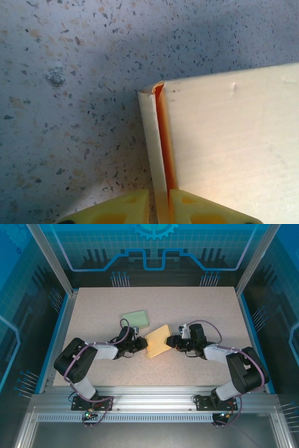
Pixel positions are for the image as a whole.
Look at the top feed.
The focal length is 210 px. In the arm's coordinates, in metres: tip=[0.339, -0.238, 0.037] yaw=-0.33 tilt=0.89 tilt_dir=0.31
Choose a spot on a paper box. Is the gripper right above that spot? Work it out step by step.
Paper box: at (242, 146)
Spot straight below the gripper: (124, 187)
Error right in the image ≈ 0.032 m
Error up in the image ≈ 0.024 m
Image right, in the arm's axes = (cos(yaw), sin(yaw)) = (cos(-0.33), sin(-0.33)) = (0.946, -0.324)
Image up, in the arm's axes = (-sin(yaw), cos(yaw)) = (0.324, 0.946)
Move = error right * image right + error up * image up = 0.032 * (0.946, -0.324) + 0.024 * (0.324, 0.946) = (0.038, 0.012) m
New position = tip + move = (0.339, -0.238) + (0.038, 0.012) = (0.377, -0.226) m
Length of the move = sqrt(0.038^2 + 0.012^2) = 0.040 m
Lined up (within 0.02 m)? 0.040 >= 0.02, so no
